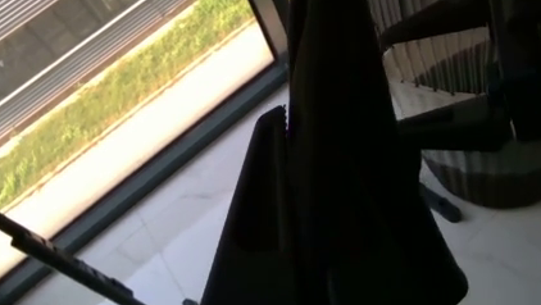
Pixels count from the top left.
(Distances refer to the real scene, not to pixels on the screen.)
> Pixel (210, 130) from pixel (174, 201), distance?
0.26 m
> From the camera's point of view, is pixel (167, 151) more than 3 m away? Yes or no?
no
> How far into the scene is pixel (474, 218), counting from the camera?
1.04 m
